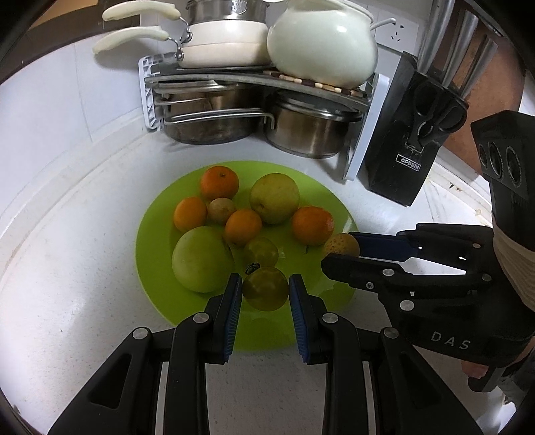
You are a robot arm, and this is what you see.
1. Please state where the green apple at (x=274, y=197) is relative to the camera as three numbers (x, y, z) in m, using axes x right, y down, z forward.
(0.008, -0.028, 0.186)
